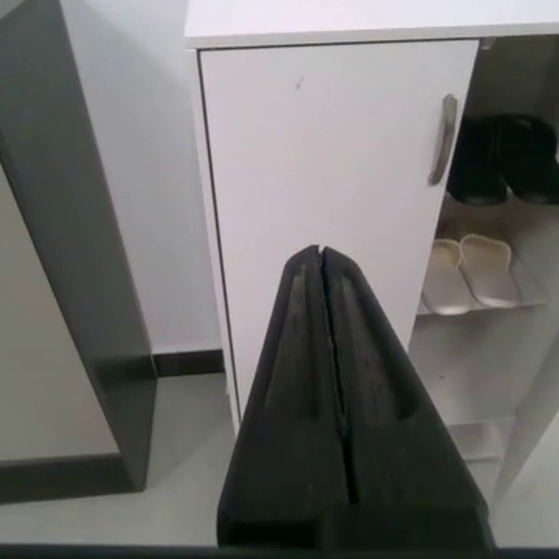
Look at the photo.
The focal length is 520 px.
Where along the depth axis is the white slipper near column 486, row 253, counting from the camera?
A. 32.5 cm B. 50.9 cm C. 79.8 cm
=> C
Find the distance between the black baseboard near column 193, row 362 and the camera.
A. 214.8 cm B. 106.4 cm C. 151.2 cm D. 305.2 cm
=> B
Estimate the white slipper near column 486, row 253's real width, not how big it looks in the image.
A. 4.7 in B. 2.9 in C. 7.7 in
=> B
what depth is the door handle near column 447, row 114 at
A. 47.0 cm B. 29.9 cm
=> A
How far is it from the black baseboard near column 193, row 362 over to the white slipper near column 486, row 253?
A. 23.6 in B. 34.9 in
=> A
